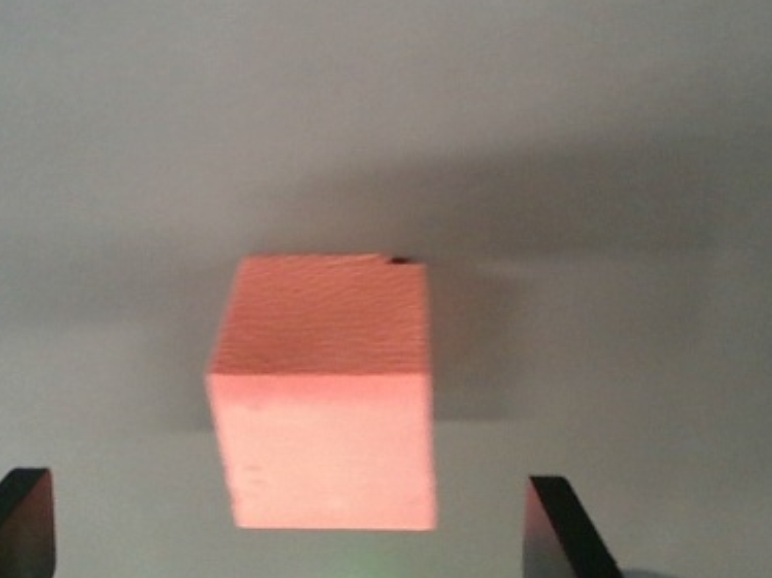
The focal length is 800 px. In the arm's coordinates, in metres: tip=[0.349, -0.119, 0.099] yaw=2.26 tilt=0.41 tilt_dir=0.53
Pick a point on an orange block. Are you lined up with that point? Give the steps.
Orange block: at (325, 395)
Going straight down, the gripper lands at: (328, 258)
Error right in the picture ≈ 0.002 m
Error up in the picture ≈ -0.013 m
Picture right, in the arm's axes = (cos(yaw), sin(yaw)) = (cos(2.26), sin(2.26)) = (-0.636, 0.772)
Picture up, in the arm's axes = (-sin(yaw), cos(yaw)) = (-0.772, -0.636)
Move = error right · picture right + error up · picture up = 0.002 · (-0.636, 0.772) + (-0.013) · (-0.772, -0.636) = (0.009, 0.010) m
New position = tip + move = (0.349, -0.119) + (0.009, 0.010) = (0.358, -0.109) m
Distance to move = √(0.009² + 0.010²) = 0.013 m
Lined up (within 0.02 m)? 0.013 < 0.02, so yes
